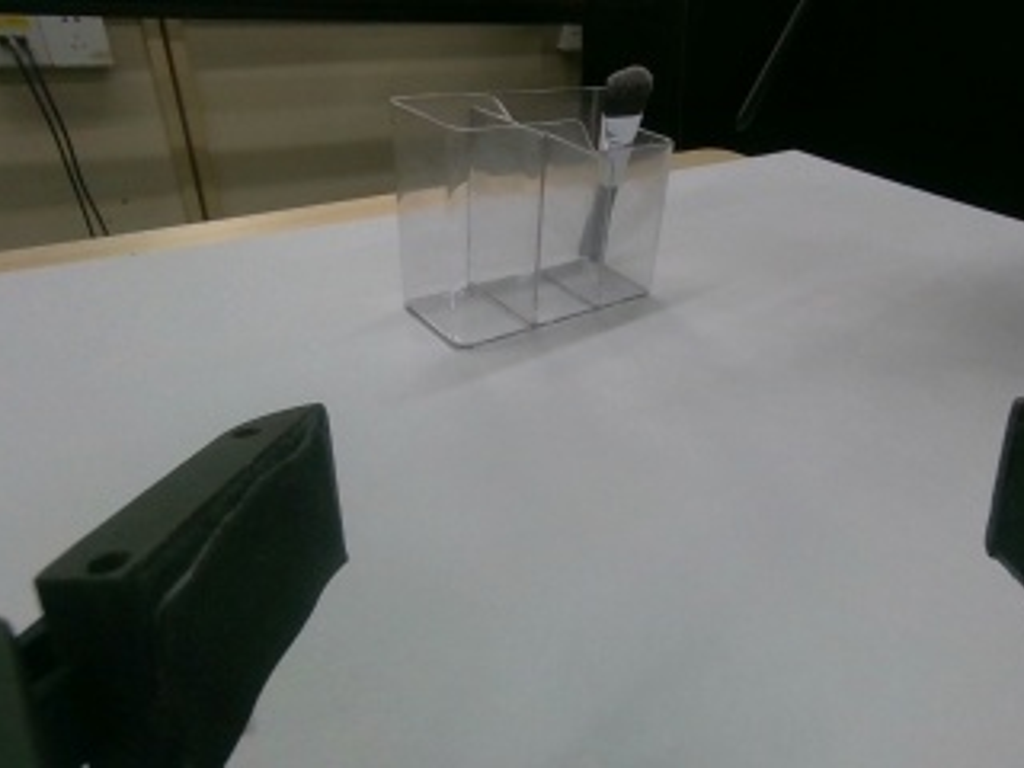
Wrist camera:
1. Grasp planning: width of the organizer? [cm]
The estimated width of the organizer is 13.3 cm.
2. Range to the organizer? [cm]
The organizer lies at roughly 31.1 cm from the camera.
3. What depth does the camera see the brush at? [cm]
The brush is at a depth of 32.6 cm.
